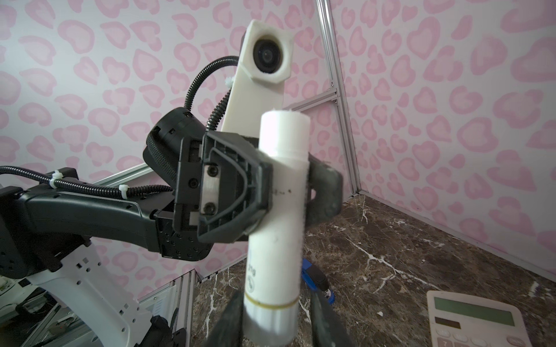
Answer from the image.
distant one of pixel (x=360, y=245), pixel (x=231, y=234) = Pixel (x=360, y=245).
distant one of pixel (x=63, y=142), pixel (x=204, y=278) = Pixel (x=204, y=278).
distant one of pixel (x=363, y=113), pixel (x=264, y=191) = Pixel (x=363, y=113).
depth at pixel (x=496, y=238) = 45 centimetres.
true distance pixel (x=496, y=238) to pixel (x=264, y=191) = 66 centimetres.
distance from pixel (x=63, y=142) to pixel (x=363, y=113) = 91 centimetres.
